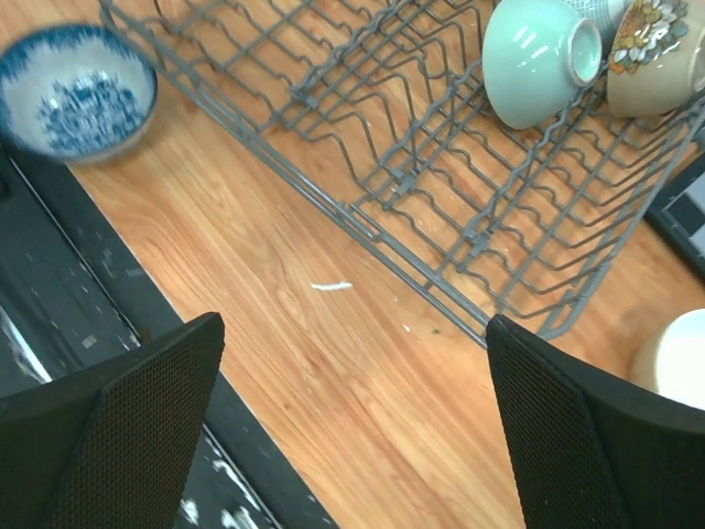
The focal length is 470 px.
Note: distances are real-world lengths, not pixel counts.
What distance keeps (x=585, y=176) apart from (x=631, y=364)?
0.600 ft

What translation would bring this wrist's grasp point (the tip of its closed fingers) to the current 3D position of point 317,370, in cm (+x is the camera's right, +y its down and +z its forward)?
(-2.8, 6.6, 22.9)

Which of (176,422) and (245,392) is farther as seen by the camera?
(245,392)

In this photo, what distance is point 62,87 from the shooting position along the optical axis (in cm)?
40.0

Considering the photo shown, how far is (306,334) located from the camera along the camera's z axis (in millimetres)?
386

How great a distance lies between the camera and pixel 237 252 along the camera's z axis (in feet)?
1.31

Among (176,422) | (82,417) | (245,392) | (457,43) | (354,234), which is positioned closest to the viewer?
(82,417)

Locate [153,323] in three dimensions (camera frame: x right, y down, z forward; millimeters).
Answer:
(-155, 46, 377)

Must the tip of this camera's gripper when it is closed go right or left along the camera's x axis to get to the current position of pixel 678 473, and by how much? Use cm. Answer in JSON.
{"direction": "right", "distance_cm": 3.9}

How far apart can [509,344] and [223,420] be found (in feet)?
0.97

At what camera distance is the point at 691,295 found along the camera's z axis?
435 mm

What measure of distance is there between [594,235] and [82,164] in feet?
1.47

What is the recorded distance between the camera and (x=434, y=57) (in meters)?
0.48

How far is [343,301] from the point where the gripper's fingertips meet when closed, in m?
0.25

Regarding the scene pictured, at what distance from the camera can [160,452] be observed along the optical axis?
0.11m

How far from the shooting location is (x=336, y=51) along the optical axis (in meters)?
0.46

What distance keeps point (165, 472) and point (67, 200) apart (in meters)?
0.36

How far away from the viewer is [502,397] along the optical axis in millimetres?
128

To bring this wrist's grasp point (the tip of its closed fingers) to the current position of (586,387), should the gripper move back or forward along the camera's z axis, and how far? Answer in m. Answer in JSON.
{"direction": "back", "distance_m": 0.063}

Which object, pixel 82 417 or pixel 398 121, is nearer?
pixel 82 417

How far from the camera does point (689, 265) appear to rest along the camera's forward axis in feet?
1.45

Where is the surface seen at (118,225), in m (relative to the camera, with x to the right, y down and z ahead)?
(-0.191, -0.032, 0.393)

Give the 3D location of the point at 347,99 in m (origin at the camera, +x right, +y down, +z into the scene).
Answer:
(-0.004, -0.155, 0.446)

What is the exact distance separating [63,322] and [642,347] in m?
0.46

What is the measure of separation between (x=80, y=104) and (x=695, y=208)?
56.8 centimetres

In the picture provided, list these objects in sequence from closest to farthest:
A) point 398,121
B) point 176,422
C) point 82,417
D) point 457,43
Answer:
point 82,417
point 176,422
point 398,121
point 457,43

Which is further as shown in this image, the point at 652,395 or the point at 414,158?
the point at 414,158
